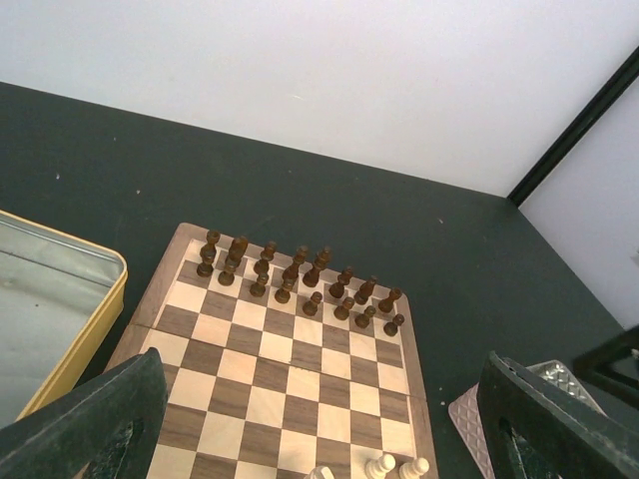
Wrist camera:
Q: Relative to the TCP, is the board at 281,391 off to the right? Answer yes or no.
A: No
Q: How far ahead of the fingertips, in the direction they point, is the board at 281,391?
A: About 17.6 cm
Q: lateral offset of the pawn at 342,311 from the gripper fingers?
A: 1.9 cm right
